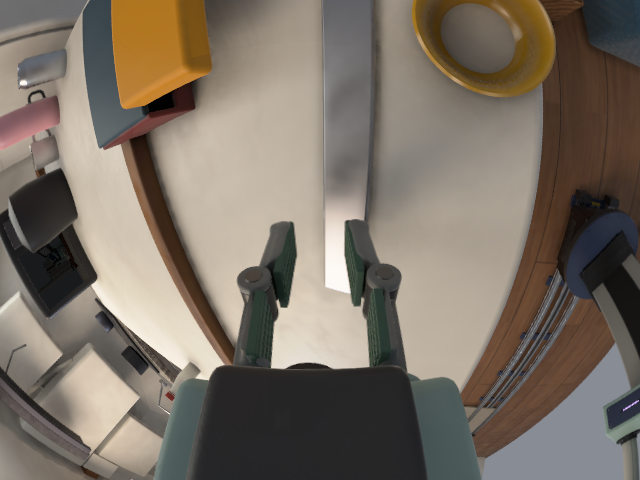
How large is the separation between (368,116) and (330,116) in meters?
0.022

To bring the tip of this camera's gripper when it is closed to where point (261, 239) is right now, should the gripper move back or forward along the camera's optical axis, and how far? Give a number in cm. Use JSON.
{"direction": "forward", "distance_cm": 7.5}

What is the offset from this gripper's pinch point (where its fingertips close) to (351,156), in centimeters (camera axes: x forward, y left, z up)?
(0.3, -1.8, 5.5)

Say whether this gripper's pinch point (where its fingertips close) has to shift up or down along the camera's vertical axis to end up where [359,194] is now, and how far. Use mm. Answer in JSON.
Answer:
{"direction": "up", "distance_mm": 35}

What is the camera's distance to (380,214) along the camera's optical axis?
15.6cm

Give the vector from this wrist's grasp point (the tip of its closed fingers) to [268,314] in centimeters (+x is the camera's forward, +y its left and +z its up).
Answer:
(-3.8, 2.1, -2.3)

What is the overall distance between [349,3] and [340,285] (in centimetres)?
19.1

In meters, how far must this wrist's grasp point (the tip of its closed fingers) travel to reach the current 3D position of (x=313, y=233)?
0.051

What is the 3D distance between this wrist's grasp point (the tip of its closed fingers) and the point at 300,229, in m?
0.056

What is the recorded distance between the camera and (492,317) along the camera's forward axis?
15.6 centimetres

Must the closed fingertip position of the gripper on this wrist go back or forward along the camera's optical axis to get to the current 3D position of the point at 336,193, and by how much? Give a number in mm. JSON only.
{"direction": "forward", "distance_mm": 20}

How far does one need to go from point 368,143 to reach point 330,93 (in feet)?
0.118

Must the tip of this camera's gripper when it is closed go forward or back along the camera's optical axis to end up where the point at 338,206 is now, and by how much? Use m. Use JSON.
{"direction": "forward", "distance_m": 0.024}

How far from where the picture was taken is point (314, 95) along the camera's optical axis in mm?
133

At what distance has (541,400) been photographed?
1.310 meters

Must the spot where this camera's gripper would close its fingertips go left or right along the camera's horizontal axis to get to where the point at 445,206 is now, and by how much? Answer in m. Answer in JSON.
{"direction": "right", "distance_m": 0.074}

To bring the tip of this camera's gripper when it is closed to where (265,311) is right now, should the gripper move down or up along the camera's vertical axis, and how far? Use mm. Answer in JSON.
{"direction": "down", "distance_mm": 20}

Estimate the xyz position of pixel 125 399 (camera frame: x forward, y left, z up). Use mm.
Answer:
(1798, 2160, -1772)

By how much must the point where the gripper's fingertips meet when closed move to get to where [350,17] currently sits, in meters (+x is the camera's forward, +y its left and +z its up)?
(-0.040, -0.016, 0.125)

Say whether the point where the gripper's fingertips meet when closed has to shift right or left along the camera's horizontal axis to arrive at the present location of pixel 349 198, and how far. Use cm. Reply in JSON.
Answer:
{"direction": "right", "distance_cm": 1.8}
